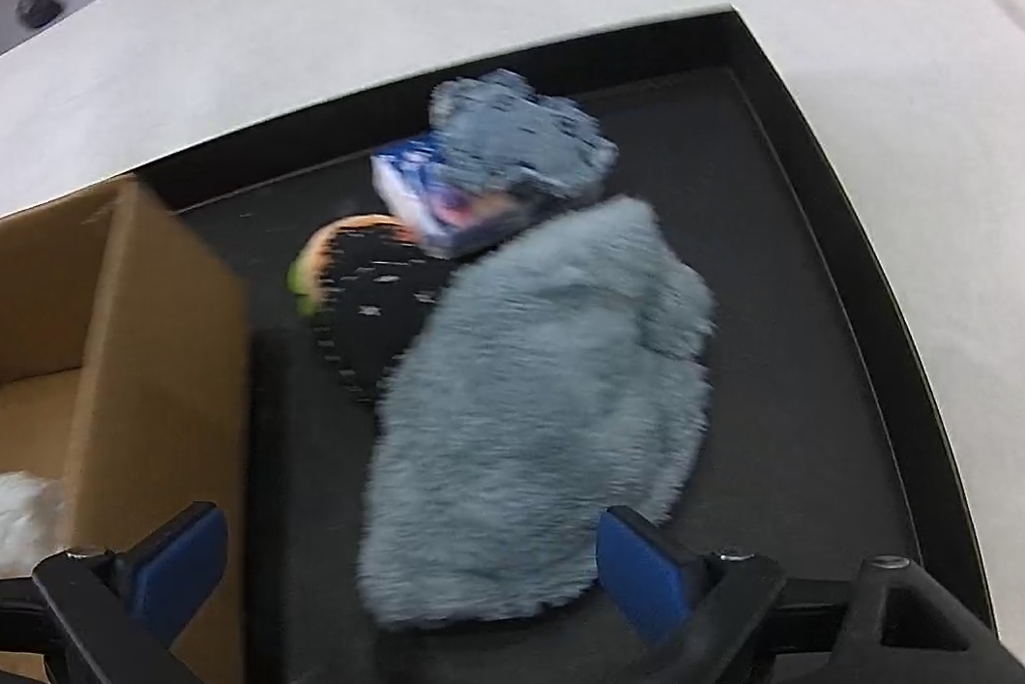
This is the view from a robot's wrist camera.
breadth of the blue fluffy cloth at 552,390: 9.3 cm
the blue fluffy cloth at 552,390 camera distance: 17.6 cm
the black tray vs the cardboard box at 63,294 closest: The black tray
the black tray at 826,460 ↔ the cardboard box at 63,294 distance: 28.1 cm
